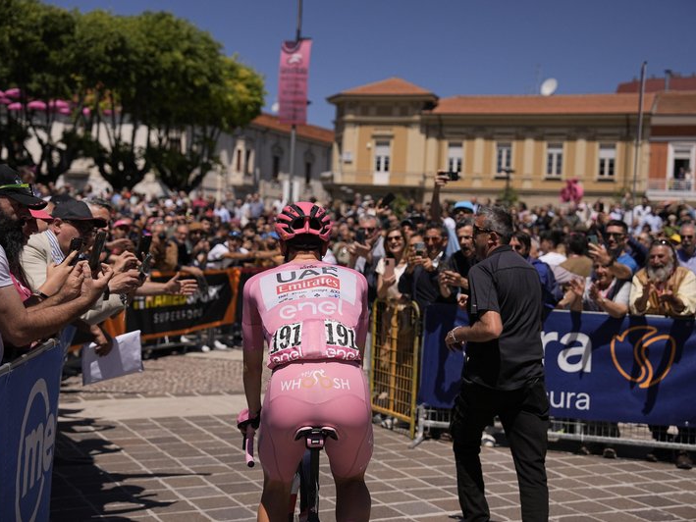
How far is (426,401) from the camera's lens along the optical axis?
29.2ft

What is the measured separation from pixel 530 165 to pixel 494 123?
438 cm

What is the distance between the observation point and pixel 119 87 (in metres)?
46.0

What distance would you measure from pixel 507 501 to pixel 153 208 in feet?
69.8

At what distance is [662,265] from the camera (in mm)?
8269

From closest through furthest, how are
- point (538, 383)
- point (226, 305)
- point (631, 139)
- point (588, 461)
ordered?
1. point (538, 383)
2. point (588, 461)
3. point (226, 305)
4. point (631, 139)

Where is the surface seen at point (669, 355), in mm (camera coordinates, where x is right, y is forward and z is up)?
(3062, 8369, -901)

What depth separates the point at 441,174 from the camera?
379 inches

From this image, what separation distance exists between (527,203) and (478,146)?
20.0 ft

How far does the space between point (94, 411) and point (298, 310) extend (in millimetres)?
6199

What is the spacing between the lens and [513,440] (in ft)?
17.8

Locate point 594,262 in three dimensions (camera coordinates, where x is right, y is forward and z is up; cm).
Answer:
(250, 895, -1)

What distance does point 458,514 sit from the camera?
6.39 m

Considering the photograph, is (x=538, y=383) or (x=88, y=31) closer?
(x=538, y=383)

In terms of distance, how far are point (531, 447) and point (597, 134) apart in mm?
64766

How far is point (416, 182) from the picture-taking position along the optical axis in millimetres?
71776

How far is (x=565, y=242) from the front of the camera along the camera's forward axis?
1295 centimetres

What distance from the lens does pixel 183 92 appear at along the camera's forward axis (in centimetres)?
5023

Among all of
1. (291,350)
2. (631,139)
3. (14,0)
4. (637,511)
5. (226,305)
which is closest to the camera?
(291,350)

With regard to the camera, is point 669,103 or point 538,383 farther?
point 669,103

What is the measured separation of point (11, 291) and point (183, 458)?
3.86 m

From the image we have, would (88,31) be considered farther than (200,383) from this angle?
Yes

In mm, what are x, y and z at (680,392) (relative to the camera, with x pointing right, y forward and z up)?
(3159, 8351, -1253)
